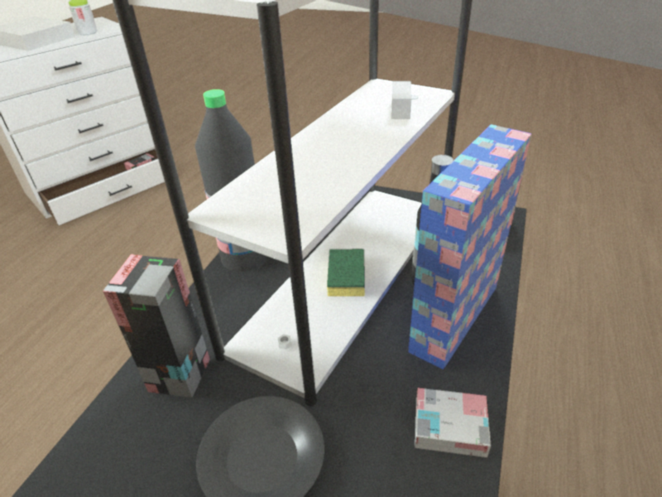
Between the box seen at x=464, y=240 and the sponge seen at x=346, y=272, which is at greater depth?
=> the sponge
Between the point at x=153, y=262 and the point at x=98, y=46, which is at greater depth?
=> the point at x=98, y=46
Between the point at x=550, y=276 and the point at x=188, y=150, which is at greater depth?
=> the point at x=188, y=150
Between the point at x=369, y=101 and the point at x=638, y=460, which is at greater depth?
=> the point at x=638, y=460
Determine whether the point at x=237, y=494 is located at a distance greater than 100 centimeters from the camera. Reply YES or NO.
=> NO
